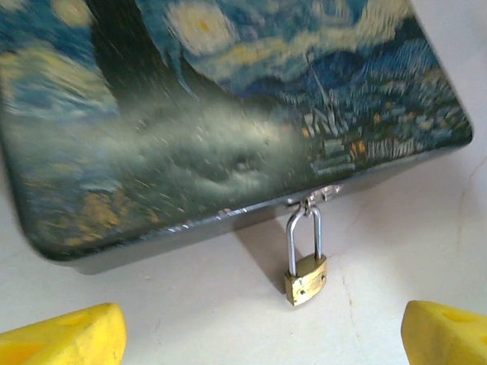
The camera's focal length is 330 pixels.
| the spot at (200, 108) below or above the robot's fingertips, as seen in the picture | above |
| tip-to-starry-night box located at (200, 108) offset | left by 28 mm, then up by 44 mm, then forward by 75 mm |
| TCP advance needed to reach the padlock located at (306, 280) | 90 mm |
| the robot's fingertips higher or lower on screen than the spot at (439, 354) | higher |
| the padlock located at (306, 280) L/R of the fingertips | right |
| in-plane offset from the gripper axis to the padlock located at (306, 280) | right by 28 mm, then down by 64 mm |
